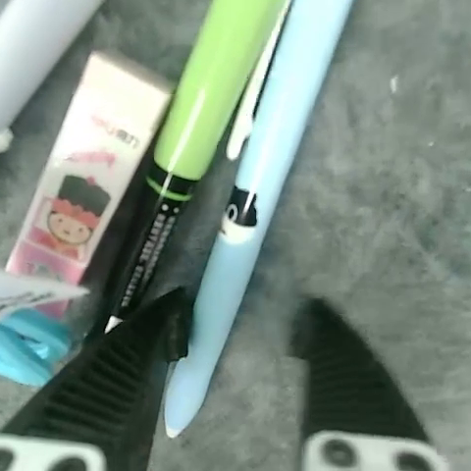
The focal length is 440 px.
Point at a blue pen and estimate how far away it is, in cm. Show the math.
Location: (266, 177)
Edge pixels: (227, 206), (270, 222)
Span in the image = √((270 − 227)² + (222 − 206)²) = 46 px
True span ≈ 1.1 cm
Distance from the camera = focal length × true span / span in the image = 440 × 1.1 / 46 = 10.5 cm
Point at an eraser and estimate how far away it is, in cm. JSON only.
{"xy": [84, 187], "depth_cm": 8.9}
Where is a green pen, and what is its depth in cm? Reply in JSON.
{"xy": [208, 88], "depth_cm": 8.6}
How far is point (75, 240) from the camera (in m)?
0.095
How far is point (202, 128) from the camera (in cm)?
9.0
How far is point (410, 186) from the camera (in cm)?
10.3
